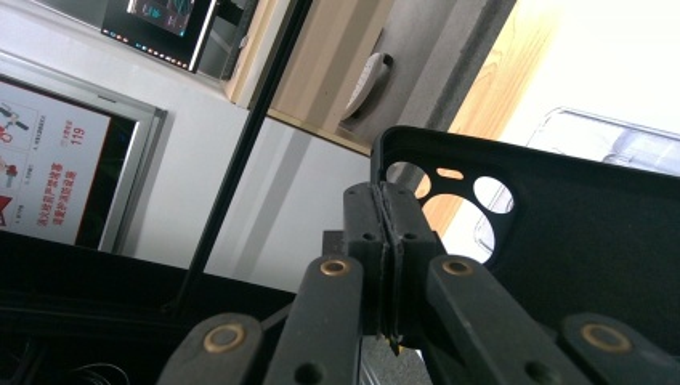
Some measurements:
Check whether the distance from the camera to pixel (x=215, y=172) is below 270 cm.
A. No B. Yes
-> B. Yes
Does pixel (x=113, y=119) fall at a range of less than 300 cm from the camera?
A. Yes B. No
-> A. Yes
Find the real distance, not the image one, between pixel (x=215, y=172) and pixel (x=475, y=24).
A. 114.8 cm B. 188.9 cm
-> A. 114.8 cm
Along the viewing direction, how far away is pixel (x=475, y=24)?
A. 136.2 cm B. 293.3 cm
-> A. 136.2 cm
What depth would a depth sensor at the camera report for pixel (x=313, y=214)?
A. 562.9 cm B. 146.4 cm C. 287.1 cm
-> B. 146.4 cm
